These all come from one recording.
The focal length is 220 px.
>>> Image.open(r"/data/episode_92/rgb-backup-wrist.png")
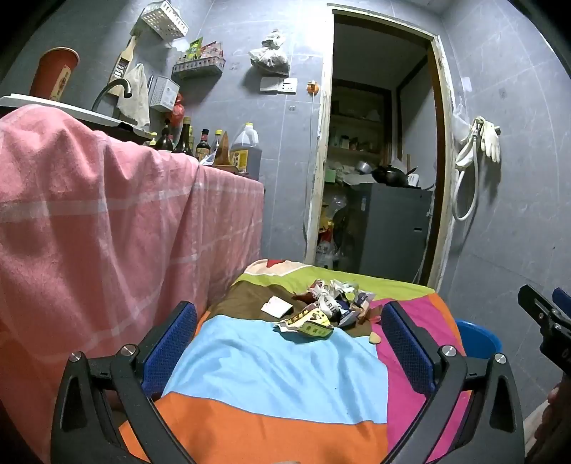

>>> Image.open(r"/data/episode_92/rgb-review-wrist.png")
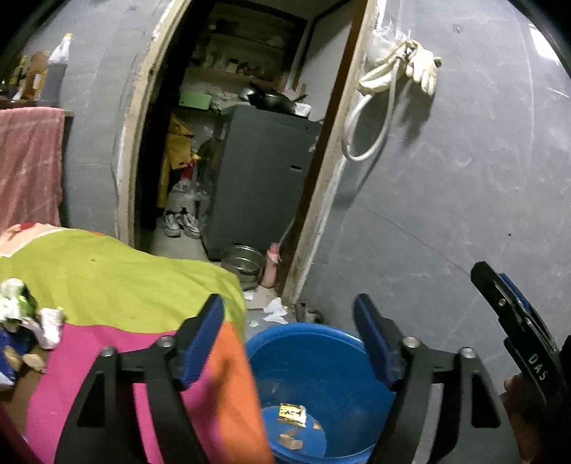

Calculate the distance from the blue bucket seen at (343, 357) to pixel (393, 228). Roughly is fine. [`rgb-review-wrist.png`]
46 centimetres.
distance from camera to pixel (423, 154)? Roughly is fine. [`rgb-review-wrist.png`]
54 centimetres.
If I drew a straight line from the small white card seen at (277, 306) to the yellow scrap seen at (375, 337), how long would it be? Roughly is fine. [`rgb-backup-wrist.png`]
17 centimetres.
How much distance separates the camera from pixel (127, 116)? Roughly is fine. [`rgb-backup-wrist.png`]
53 centimetres.
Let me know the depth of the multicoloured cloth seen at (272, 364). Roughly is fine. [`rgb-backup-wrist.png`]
24 centimetres.
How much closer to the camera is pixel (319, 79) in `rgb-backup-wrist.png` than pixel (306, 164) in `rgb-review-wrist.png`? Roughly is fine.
31 centimetres.
